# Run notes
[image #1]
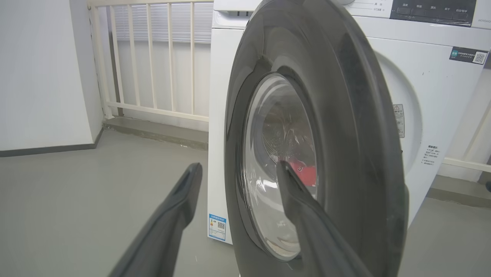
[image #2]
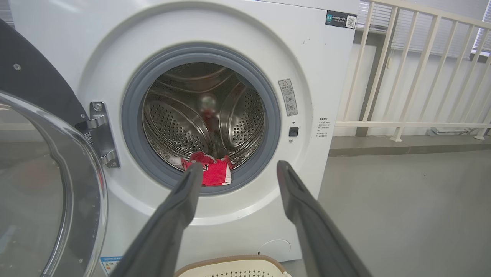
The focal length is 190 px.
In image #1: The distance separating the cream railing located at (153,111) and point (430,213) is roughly 203 cm.
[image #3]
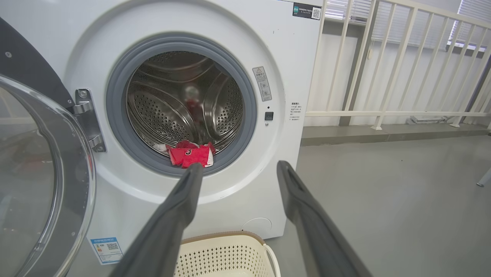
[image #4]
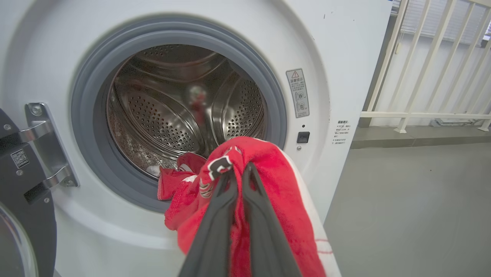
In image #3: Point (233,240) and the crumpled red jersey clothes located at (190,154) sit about 28 cm from each other.
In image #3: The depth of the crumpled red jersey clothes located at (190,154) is 52 cm.
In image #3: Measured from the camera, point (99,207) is 46 cm away.
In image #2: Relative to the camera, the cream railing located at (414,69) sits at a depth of 153 cm.
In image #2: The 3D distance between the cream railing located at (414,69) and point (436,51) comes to 21 cm.
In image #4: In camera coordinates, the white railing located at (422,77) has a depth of 141 cm.
